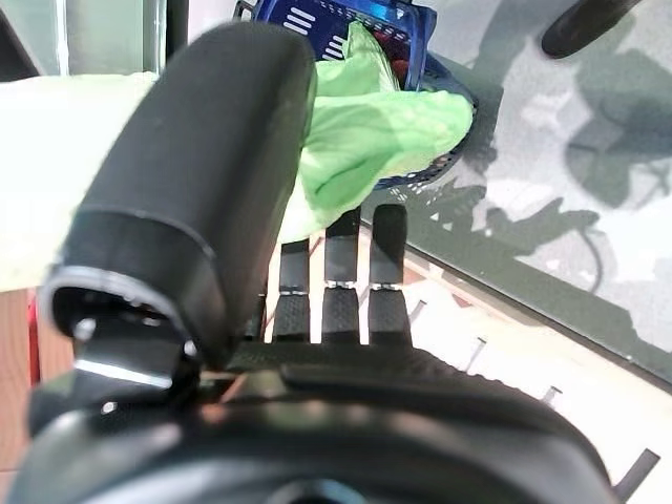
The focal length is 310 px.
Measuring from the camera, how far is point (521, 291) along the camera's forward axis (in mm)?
629

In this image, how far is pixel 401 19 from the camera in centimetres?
41.5

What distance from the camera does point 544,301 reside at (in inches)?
23.70

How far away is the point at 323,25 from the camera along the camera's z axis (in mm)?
676

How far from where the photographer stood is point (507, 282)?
25.45 inches

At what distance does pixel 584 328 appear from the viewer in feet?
1.829
